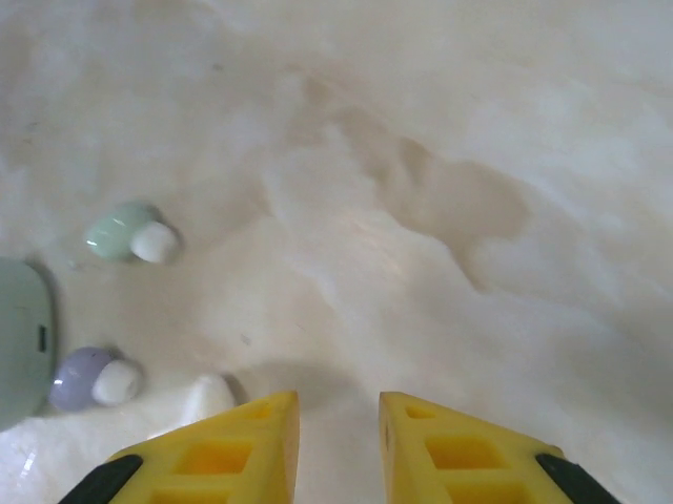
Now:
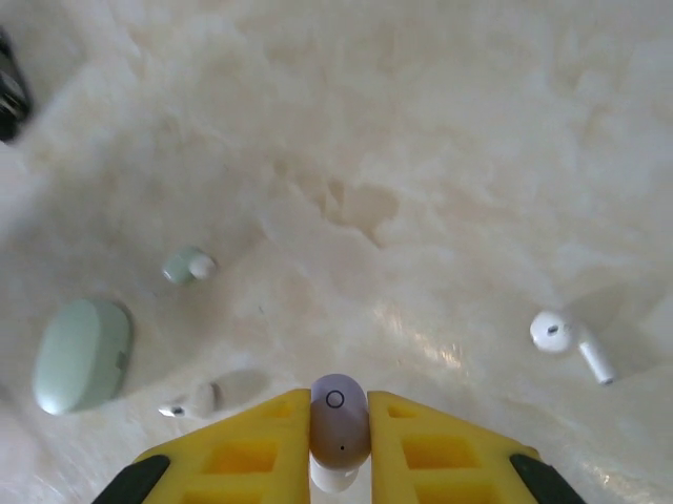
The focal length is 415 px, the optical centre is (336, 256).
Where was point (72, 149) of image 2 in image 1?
out of view
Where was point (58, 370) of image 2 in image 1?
out of view
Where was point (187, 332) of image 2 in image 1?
[120, 342]
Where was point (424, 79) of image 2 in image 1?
out of view
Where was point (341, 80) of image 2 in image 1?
out of view
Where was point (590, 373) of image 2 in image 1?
out of view
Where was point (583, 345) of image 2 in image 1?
out of view
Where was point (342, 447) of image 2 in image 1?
moved
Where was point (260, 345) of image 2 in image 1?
[235, 400]
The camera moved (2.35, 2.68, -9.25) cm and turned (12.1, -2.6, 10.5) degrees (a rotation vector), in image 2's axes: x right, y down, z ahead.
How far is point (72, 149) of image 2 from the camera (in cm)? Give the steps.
In image 1: out of view, so can't triangulate
Depth ~ 29.3 cm
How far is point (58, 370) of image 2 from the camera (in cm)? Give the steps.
In image 1: out of view, so can't triangulate
Depth ~ 21.0 cm
